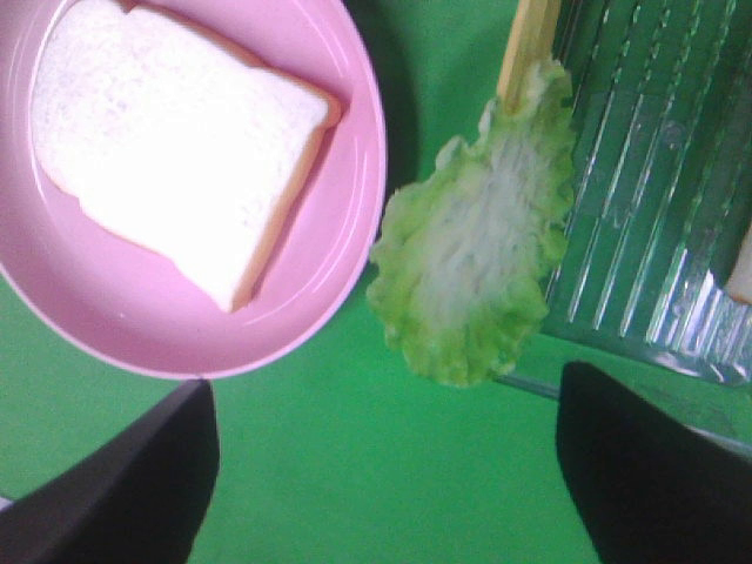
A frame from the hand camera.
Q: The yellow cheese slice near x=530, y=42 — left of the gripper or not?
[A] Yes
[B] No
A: B
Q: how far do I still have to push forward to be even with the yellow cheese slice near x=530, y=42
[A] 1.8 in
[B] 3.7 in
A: B
